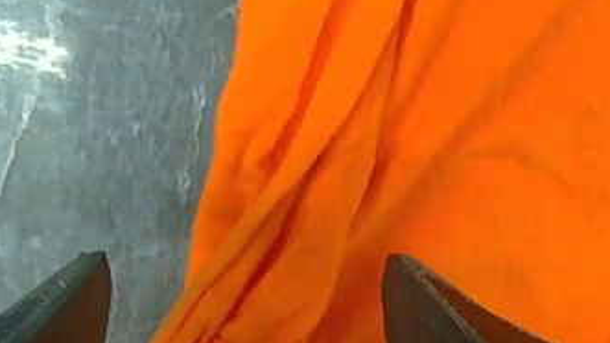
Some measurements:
Operator: Along the approach vector, what's the offset from the TCP to the fabric at (518, 76)? No need to be exact.
Robot: 5 centimetres
Operator: how much do we shift the wrist sideways to center the fingers on the fabric at (518, 76)
No need to be exact.
Robot: 7 centimetres right
